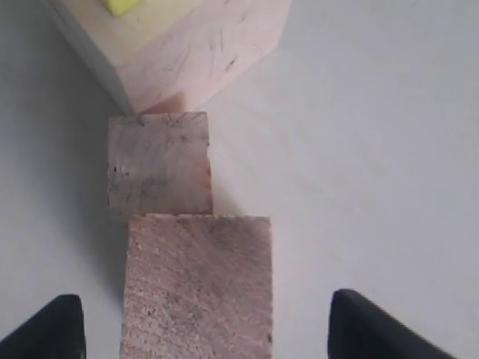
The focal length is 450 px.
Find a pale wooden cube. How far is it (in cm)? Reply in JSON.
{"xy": [194, 46], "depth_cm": 15.5}
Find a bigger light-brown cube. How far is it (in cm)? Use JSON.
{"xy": [198, 291], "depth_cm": 14.5}
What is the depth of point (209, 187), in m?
0.162
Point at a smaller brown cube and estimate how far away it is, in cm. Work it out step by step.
Position in the image: (159, 164)
Endpoints: (108, 169), (209, 163)
Size in the image = √((209 - 108)² + (169 - 163)²) = 101 px
Actual size ≈ 3.7 cm
Depth = focal length × actual size / size in the image = 450 × 3.7 / 101 = 16.5 cm
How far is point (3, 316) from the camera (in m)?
0.196
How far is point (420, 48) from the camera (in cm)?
21.4
